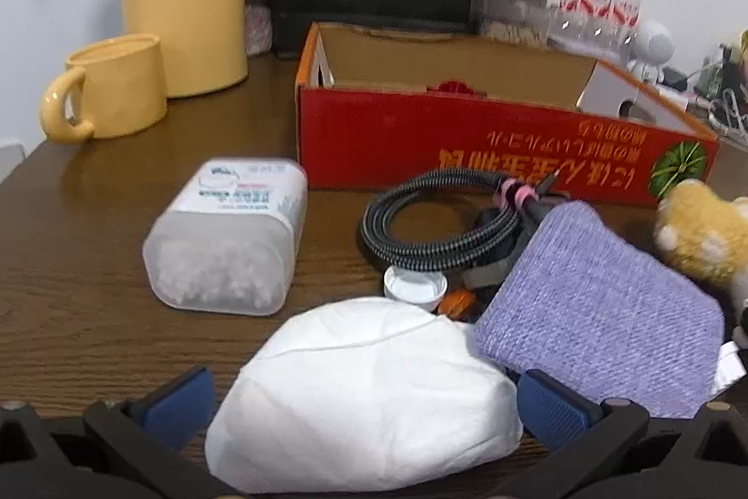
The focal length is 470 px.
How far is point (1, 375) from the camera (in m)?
0.163
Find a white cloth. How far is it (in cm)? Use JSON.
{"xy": [371, 394], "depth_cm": 15.8}
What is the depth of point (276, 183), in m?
0.219
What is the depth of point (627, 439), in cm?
7.6
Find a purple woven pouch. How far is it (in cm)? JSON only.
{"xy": [586, 309], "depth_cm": 16.3}
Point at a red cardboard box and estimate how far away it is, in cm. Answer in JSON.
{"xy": [538, 112], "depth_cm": 26.4}
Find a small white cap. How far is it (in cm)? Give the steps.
Location: (423, 290)
Edges: (384, 285), (446, 293)
Size in pixels = sqrt((446 - 384)^2 + (293 - 285)^2) = 63 px
Physical size: about 2.9 cm
Depth = focal length * physical size / size in pixels = 470 * 2.9 / 63 = 21.6 cm
